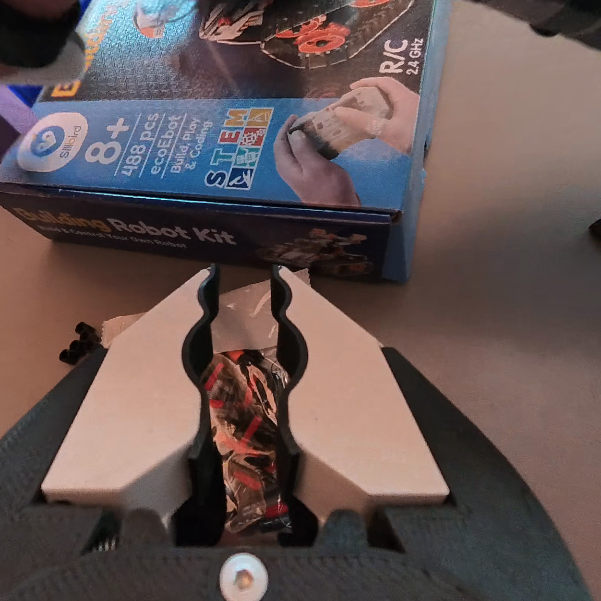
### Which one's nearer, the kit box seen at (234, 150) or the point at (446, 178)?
the kit box seen at (234, 150)

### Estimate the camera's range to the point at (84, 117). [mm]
about 208 millimetres

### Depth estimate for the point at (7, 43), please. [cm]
about 11.5 centimetres

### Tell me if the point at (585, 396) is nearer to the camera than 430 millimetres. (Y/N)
Y

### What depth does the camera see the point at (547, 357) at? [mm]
about 192 millimetres

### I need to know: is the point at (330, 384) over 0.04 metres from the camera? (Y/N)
Y

